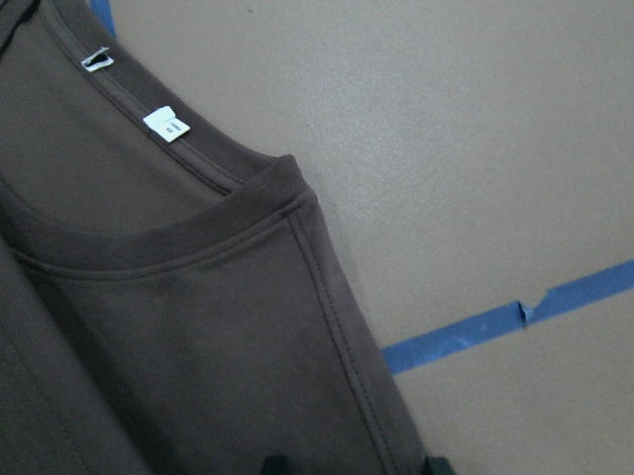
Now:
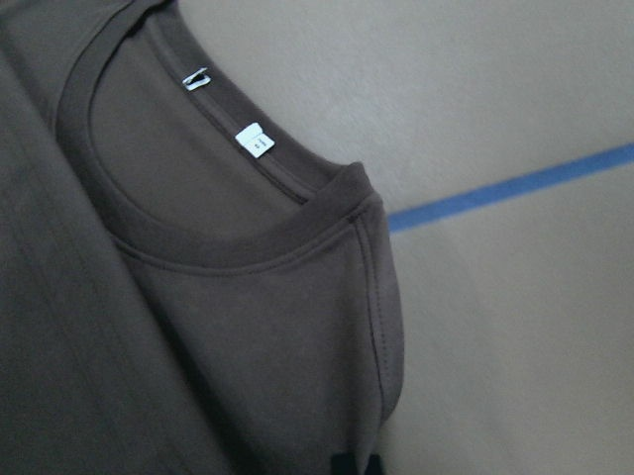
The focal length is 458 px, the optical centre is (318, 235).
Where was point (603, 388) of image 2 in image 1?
out of view
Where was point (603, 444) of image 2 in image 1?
out of view
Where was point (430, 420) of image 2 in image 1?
out of view
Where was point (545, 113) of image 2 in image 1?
out of view
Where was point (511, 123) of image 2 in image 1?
out of view
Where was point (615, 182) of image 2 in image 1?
out of view
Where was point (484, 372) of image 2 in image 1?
out of view
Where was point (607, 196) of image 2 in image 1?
out of view
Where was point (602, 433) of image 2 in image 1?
out of view
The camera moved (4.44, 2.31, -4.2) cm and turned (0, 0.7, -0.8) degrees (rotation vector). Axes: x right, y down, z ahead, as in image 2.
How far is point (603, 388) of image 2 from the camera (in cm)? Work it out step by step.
In image 1: out of view, so can't triangulate
Depth ~ 19.0 cm
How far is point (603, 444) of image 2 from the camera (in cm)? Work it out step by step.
In image 1: out of view, so can't triangulate
Depth ~ 18.1 cm
